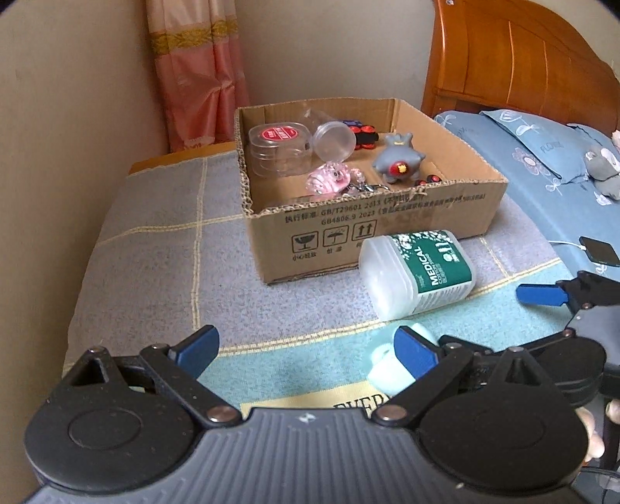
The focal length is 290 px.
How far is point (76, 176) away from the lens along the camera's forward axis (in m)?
0.30

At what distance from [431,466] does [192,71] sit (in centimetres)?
78.5

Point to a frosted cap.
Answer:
(334, 140)

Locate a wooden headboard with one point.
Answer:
(523, 66)

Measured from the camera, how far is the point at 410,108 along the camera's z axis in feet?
1.19

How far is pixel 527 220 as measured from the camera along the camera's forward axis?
1.015 feet

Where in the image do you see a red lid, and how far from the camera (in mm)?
(280, 133), 319 mm

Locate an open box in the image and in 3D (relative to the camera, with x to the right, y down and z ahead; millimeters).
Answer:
(372, 217), at (50, -33, 215)

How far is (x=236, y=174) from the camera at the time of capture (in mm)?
357

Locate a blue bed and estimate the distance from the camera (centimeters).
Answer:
(543, 163), 65.9 centimeters

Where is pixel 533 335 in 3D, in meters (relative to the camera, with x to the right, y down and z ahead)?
(0.212, 0.071, 0.202)

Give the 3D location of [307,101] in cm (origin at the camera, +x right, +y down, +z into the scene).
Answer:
(0.1, -22.4, 36.3)

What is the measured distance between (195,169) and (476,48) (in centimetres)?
105.6

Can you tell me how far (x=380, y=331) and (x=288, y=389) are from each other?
84 mm

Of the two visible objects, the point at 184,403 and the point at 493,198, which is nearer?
the point at 184,403

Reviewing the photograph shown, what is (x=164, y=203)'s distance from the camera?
31.7cm

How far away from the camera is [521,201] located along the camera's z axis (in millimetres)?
575

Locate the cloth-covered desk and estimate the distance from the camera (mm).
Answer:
(155,271), 250 mm

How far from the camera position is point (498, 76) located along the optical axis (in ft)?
2.50

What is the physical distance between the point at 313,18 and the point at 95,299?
1.04m

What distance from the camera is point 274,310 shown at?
0.750ft

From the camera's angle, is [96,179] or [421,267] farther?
[96,179]
